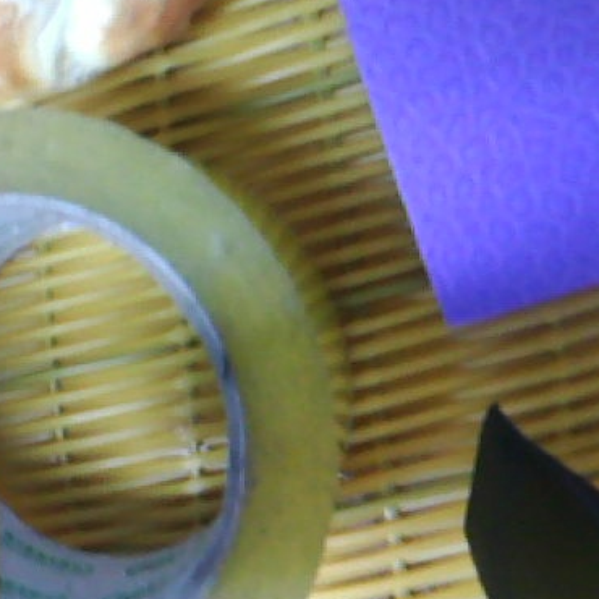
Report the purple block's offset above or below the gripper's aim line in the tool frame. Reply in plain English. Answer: The purple block is 2.5 inches up.
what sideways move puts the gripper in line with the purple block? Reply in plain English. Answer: My estimate is 1.6 inches right.
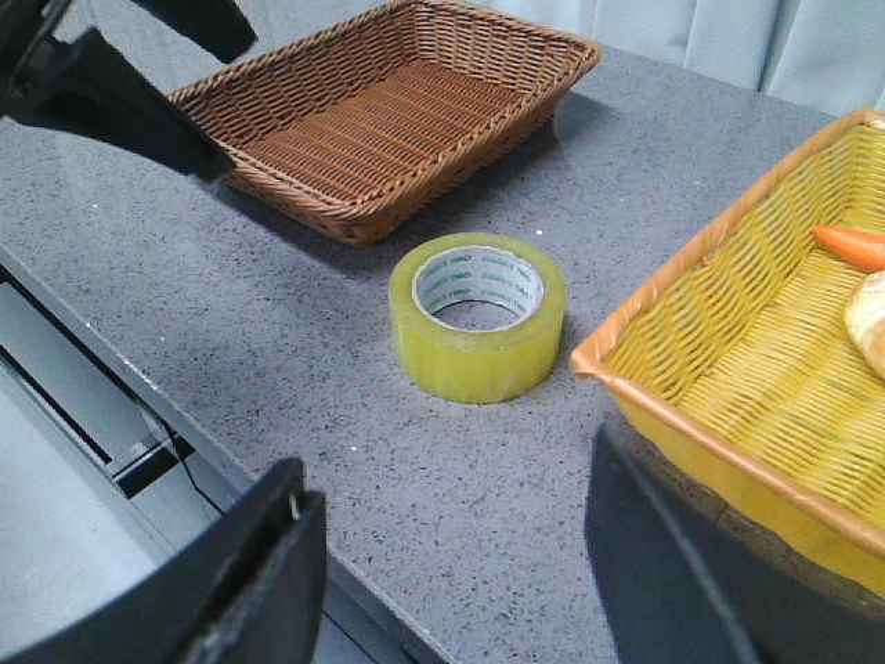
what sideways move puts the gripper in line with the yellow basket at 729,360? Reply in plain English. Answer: My estimate is 6.9 inches right.
